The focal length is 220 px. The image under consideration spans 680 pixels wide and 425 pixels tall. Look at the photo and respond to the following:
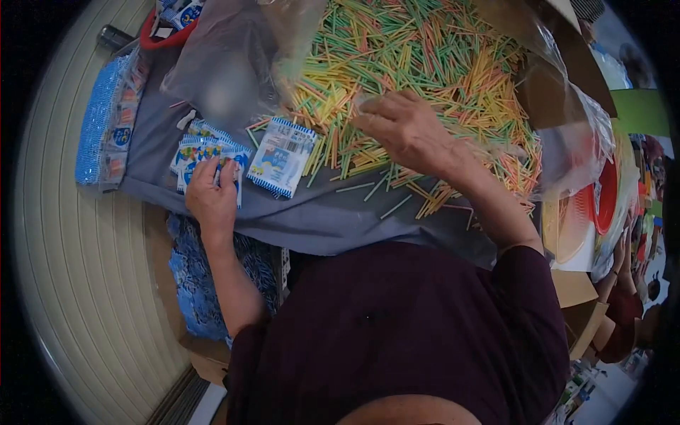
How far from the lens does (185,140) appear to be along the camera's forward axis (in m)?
0.282

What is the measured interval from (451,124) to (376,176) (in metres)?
0.158

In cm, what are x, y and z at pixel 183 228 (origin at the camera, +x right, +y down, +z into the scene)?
(-55.2, 4.4, 58.0)

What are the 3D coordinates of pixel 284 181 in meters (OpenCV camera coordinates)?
(-0.095, -0.050, 0.316)

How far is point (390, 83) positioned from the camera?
0.969ft

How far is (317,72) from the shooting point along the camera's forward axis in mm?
278

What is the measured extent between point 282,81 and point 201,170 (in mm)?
174

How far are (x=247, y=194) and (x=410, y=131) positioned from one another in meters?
0.271

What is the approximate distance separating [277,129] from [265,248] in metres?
0.315

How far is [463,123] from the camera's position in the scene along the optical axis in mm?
310

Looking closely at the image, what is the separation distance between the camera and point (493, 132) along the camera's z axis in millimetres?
315

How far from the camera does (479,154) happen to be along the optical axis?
316mm

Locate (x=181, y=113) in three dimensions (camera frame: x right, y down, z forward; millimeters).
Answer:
(-338, -206, 311)

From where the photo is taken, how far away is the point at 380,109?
0.224m

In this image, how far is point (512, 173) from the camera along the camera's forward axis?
0.330 m

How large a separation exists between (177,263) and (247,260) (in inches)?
13.32

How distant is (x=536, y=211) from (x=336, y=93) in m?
0.468

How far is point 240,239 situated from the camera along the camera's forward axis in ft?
1.696
